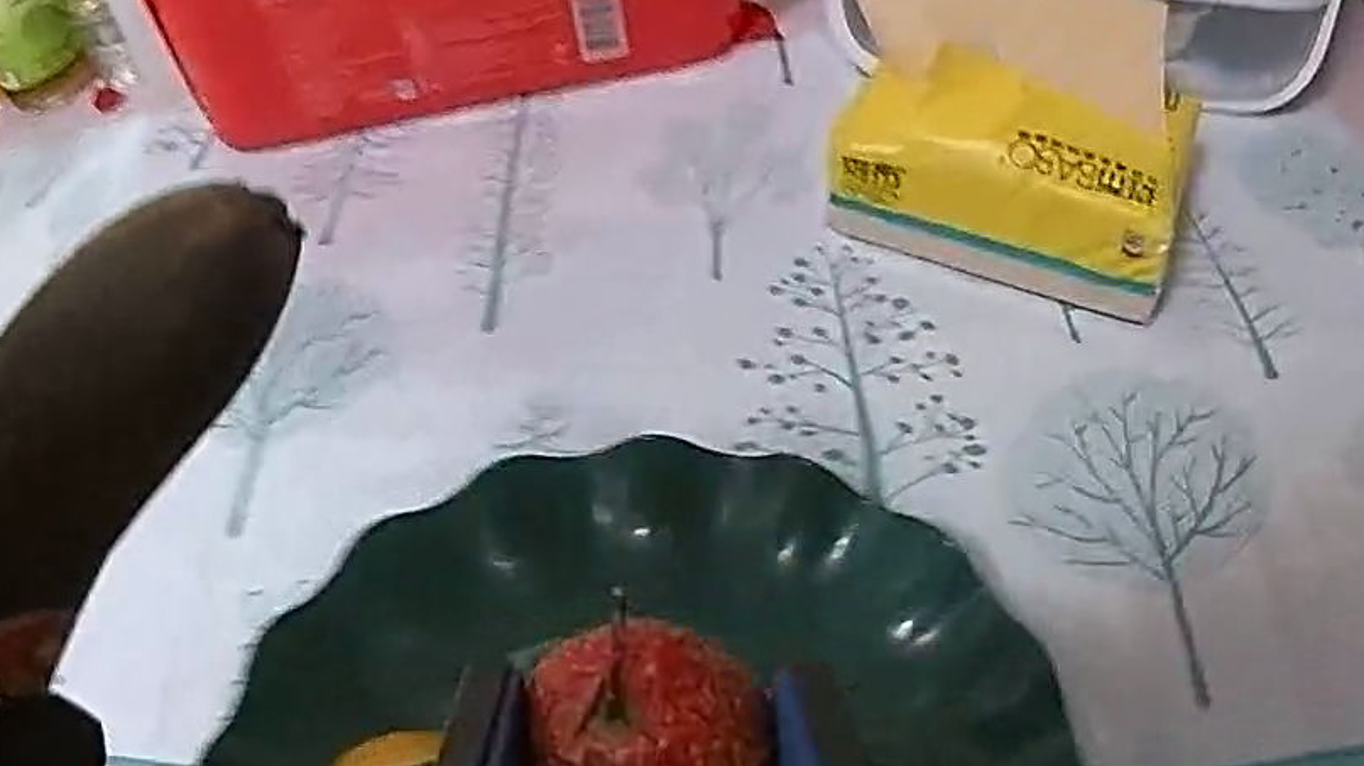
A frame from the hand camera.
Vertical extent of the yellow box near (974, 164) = 65mm
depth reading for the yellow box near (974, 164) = 350mm
